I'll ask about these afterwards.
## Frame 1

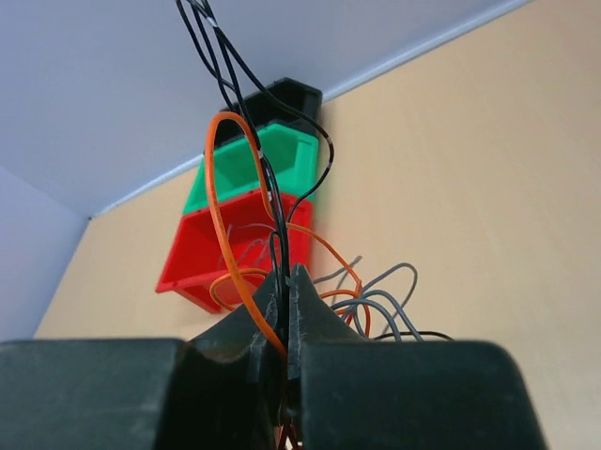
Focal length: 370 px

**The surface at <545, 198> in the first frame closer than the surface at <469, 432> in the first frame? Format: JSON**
{"value": false}

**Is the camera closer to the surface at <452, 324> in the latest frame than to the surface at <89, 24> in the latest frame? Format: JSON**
{"value": true}

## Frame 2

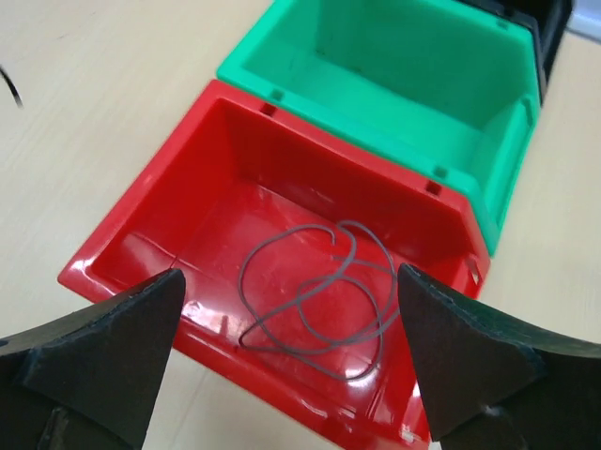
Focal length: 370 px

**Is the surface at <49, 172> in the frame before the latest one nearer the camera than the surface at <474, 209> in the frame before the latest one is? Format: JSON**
{"value": false}

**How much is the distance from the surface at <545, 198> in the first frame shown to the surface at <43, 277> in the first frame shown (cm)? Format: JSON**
{"value_cm": 91.2}

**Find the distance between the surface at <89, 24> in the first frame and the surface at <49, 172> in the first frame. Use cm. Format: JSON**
{"value_cm": 42.4}

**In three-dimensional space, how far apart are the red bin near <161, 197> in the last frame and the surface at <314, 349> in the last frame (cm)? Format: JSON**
{"value_cm": 12.2}

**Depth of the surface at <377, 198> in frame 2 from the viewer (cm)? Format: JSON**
{"value_cm": 19.6}

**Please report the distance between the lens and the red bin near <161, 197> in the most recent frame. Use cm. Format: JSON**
{"value_cm": 17.5}

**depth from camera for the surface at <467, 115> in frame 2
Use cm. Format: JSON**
{"value_cm": 27.3}

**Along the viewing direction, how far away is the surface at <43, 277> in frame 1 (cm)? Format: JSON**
{"value_cm": 79.0}

